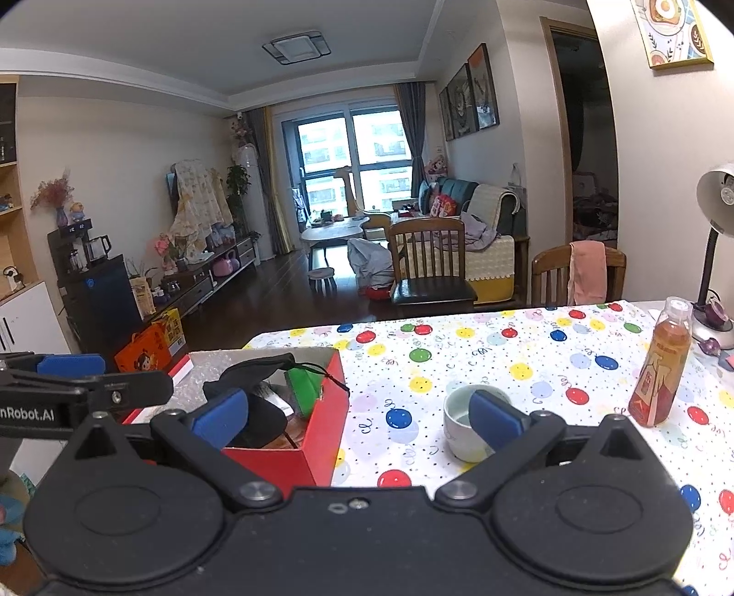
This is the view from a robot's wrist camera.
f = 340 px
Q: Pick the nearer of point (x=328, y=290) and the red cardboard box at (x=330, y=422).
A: The red cardboard box at (x=330, y=422)
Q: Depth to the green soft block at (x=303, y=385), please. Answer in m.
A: Approximately 0.41 metres
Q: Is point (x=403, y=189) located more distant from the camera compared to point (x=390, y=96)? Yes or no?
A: Yes
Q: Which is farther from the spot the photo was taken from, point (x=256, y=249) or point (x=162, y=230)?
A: Point (x=256, y=249)
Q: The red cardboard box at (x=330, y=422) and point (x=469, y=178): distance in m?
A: Approximately 3.44 metres
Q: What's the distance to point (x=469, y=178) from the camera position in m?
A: Approximately 3.26 metres
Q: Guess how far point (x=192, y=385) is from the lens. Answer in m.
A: Approximately 0.54 metres
